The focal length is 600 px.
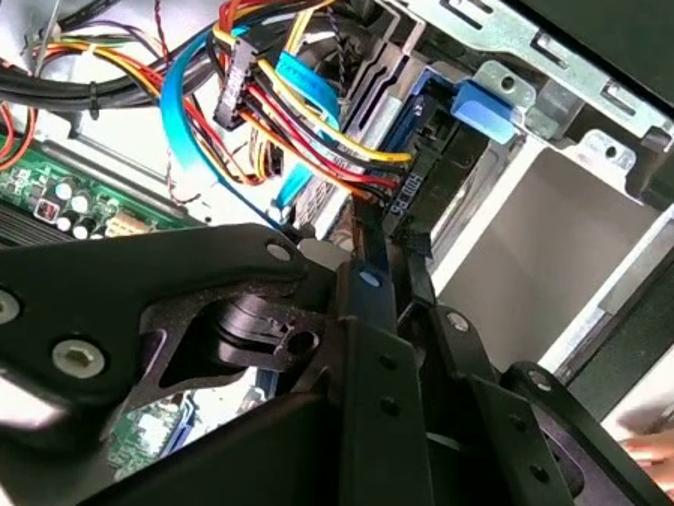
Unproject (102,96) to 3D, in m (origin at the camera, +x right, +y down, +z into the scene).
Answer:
(-0.098, -0.065, 0.250)

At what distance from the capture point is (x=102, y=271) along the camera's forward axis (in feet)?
0.28

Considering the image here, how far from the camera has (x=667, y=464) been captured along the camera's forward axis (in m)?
0.37

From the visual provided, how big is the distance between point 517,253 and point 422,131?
0.12 metres

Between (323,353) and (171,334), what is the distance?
0.03 meters

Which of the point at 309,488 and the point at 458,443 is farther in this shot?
the point at 458,443

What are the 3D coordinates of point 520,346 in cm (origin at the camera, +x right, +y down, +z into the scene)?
(7.0, 3.6, 22.7)

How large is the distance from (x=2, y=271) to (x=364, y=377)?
5.1 centimetres

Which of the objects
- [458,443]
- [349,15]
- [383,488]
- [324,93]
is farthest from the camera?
[349,15]

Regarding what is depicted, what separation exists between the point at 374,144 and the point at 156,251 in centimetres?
9.6

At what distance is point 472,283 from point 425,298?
0.581ft

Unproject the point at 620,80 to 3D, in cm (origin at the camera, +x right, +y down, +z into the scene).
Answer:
(7.0, -4.2, 14.7)

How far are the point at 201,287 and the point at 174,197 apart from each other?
23.6 centimetres

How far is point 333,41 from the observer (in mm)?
272

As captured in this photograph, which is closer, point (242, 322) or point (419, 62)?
point (242, 322)

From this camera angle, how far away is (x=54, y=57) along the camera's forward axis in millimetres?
256

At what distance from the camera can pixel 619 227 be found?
0.20m

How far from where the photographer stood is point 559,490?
8.2 cm

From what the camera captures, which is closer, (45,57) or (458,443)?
(458,443)

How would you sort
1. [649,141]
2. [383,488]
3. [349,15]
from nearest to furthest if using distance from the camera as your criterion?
[383,488] → [649,141] → [349,15]

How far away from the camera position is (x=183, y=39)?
29.4cm

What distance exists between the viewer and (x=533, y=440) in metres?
0.09

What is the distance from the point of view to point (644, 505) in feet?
0.31
